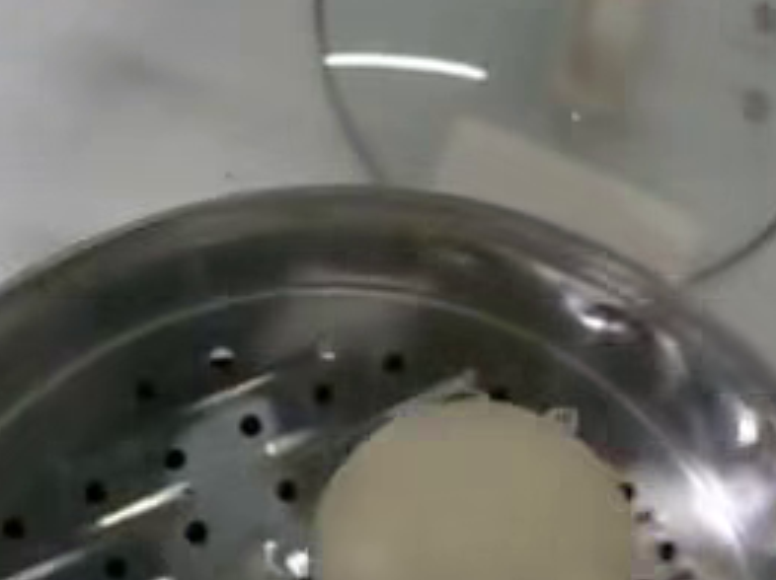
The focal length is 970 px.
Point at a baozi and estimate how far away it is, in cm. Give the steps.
Pixel: (463, 551)
Edges: (312, 543), (635, 543)
Apparent span = 635 − 312 = 323 px
Real span ≈ 7.6 cm
Distance from the camera = focal length × real span / apparent span = 970 × 7.6 / 323 = 22.8 cm
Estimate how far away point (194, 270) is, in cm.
27.0
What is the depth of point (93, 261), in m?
0.23
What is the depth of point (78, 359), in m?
0.28
